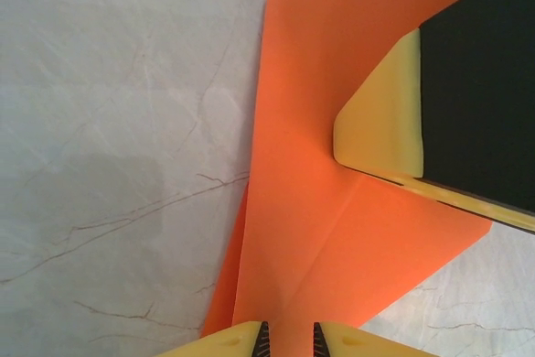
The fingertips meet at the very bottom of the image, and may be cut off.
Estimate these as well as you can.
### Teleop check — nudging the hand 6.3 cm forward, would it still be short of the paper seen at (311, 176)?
no

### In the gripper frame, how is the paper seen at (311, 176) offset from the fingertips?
0.7 cm right; 3.2 cm up; 3.5 cm forward

